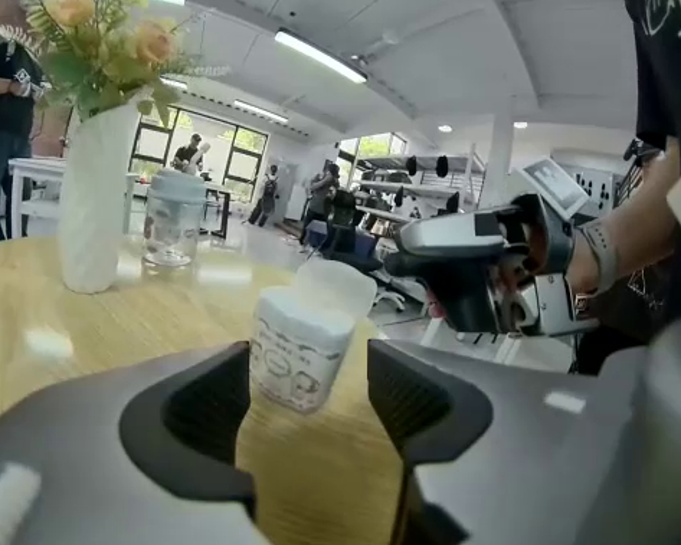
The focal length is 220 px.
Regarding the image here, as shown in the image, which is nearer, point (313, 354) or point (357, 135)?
point (313, 354)

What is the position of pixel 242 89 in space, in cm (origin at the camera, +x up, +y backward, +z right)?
(339.1, -289.7, -177.7)

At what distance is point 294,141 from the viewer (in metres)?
4.870

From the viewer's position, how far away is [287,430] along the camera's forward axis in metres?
0.131

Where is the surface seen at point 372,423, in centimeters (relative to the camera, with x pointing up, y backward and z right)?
(-11.9, -15.7, 2.7)

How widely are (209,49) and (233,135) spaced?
2.479 m

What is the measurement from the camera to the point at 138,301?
0.179 metres

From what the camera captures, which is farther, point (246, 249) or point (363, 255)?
point (246, 249)

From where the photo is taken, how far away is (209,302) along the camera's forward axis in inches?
9.35

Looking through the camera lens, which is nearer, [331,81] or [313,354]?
[313,354]

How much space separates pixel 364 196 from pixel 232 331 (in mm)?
3627

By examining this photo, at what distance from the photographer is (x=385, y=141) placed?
4930mm

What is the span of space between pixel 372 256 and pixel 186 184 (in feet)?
7.542

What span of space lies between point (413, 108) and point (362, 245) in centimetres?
270.5

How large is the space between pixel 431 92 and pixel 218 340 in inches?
149.24

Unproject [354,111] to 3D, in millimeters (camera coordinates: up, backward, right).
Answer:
(3195, -3608, 367)

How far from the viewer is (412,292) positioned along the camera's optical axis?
2.882 m

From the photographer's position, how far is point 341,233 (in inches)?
81.84

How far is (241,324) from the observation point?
8.84 inches

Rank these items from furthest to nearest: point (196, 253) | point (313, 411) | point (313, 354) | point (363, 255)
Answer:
point (363, 255), point (196, 253), point (313, 411), point (313, 354)

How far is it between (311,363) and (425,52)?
311.9 centimetres

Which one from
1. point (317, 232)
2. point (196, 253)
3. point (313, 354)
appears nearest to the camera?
point (313, 354)

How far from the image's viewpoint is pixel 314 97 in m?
3.291
